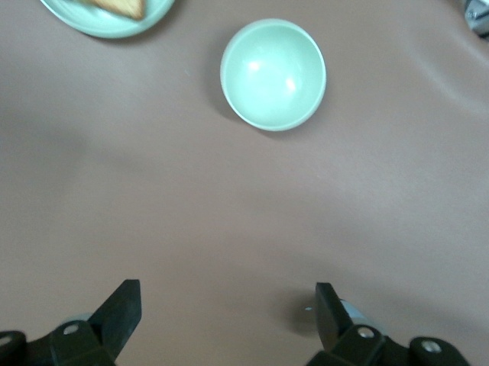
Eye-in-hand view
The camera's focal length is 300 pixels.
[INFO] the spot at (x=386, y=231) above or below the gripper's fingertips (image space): Above
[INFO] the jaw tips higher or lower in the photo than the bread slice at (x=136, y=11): Lower
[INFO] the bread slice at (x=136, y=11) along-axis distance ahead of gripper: 0.236 m
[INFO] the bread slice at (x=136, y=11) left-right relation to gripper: Left
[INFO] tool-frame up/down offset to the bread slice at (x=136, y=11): Up 0.267 m
